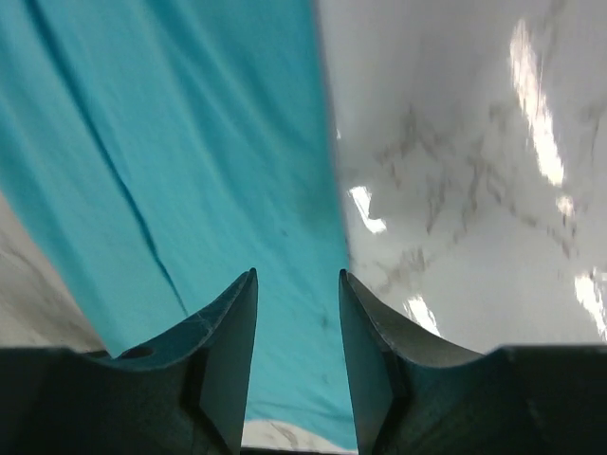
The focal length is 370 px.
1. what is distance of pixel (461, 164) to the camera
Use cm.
~14 centimetres
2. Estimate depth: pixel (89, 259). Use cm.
~26 centimetres
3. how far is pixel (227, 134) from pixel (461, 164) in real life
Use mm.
~97 millimetres
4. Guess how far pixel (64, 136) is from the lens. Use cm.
~20 centimetres
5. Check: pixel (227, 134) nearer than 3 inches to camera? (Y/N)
N
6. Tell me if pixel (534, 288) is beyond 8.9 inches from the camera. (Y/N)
N
